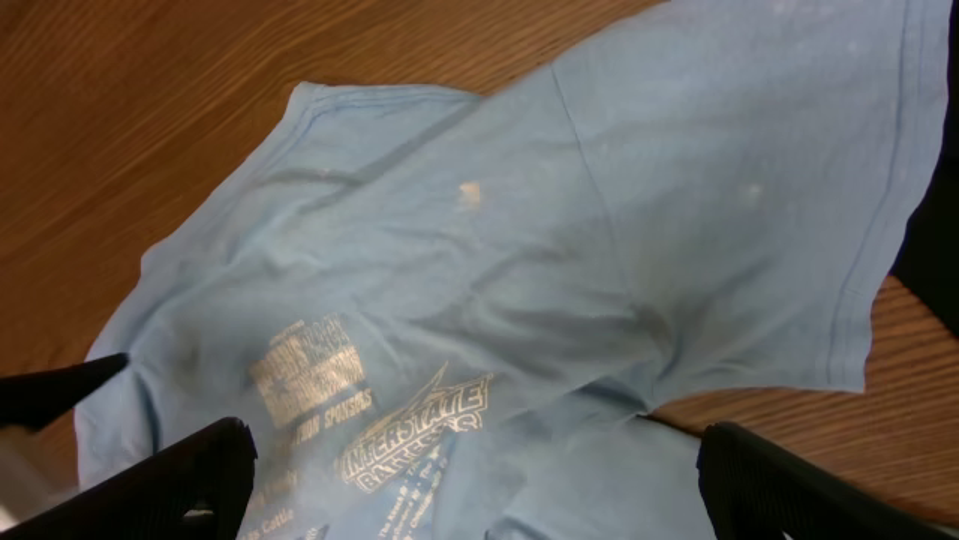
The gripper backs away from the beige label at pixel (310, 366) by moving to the right.
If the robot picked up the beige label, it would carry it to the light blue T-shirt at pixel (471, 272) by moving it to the right in the frame.
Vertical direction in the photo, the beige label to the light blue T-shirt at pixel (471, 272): up.
